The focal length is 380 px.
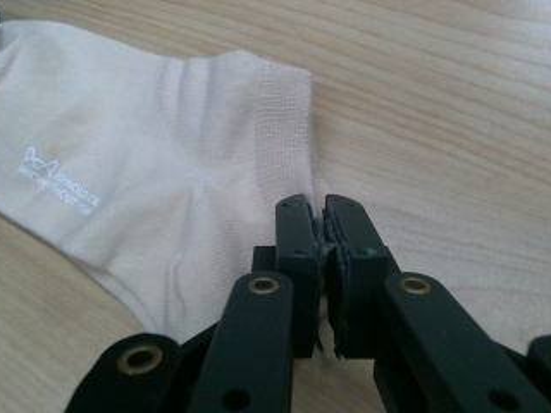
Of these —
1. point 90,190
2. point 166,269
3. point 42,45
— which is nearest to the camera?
point 166,269

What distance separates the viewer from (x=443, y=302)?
2.55 inches

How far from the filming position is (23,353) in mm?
123

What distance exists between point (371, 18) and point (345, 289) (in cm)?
12.4

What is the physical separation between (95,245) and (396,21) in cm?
13.7

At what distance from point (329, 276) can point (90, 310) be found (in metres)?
0.085

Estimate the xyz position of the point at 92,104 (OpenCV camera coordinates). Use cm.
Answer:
(-6.7, -3.8, 13.9)

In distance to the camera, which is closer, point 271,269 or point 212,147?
point 271,269

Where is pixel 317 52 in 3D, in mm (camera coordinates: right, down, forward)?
(17, -62, 149)

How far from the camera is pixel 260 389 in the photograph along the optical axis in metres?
0.049

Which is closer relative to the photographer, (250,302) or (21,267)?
(250,302)

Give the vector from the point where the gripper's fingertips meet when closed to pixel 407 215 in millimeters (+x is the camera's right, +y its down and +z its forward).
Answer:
(29, -3, 4)

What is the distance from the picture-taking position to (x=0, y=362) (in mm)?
123

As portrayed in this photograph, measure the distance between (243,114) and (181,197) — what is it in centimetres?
2.9

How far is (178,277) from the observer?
96 mm

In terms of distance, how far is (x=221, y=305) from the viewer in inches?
3.65

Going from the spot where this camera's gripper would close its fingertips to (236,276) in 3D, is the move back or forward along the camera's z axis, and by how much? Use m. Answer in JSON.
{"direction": "back", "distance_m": 0.018}

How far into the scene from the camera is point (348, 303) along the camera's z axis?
0.074 meters

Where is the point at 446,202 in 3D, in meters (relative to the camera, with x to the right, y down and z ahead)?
(0.054, -0.001, 0.115)

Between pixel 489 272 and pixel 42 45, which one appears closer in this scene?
pixel 489 272

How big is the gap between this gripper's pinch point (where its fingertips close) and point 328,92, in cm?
5.8

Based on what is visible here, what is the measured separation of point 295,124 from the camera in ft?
0.325

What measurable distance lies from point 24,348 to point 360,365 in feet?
0.350

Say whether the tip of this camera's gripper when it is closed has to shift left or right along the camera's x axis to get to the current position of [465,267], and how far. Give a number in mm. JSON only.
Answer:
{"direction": "right", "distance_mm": 43}

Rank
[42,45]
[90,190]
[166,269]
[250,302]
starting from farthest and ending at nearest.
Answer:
1. [42,45]
2. [90,190]
3. [166,269]
4. [250,302]

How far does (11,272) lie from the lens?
0.135 metres

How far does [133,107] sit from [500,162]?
12.6 cm
